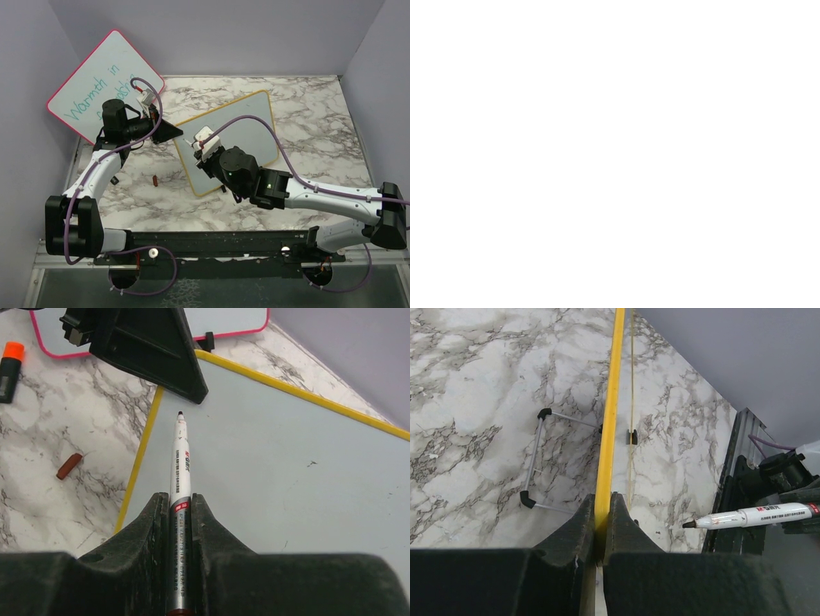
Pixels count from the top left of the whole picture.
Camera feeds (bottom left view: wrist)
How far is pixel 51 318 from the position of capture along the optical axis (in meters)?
0.427

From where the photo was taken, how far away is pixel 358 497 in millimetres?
263

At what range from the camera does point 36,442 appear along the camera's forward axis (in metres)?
0.404

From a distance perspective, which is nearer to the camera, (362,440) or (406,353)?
(362,440)

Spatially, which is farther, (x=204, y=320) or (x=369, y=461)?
(x=204, y=320)

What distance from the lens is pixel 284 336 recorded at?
0.655m

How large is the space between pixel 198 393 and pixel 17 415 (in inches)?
12.68

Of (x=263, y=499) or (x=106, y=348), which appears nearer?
(x=106, y=348)

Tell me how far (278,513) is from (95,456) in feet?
0.889

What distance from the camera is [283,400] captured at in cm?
23.4

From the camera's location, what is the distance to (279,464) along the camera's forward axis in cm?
25.7

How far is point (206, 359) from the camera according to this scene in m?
0.223

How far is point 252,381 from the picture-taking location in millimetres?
230

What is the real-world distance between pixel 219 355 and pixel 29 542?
447 millimetres

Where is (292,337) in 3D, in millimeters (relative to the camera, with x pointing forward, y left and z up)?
(663, -192, 273)

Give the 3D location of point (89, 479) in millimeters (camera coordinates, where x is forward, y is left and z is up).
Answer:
(402, 158, -24)

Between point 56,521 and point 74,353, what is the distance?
0.261 metres

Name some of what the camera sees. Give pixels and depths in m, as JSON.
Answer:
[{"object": "red-brown marker cap", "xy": [69, 466], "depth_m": 0.394}, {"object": "white marker", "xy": [180, 457], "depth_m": 0.156}, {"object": "whiteboard", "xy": [325, 467], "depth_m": 0.254}]
